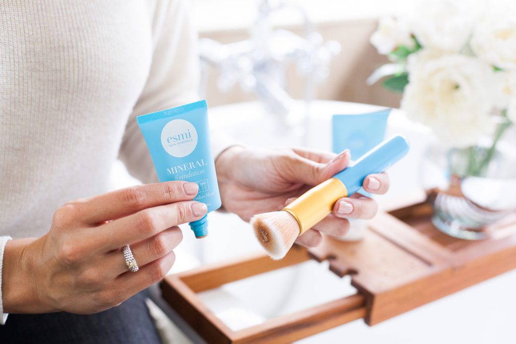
### What does the white flower near (450, 95) measure across? Reply in plain English.
It's about 0.108 metres across.

### Which sits in front relative to the camera, the white flower near (450, 95) or the makeup brush near (322, 199)? Reply in plain English.
The makeup brush is nearer the lens.

### Measure the straight-line distance from the white flower near (450, 95) to the makeup brush near (322, 199). Reply in plain English.
0.261 metres

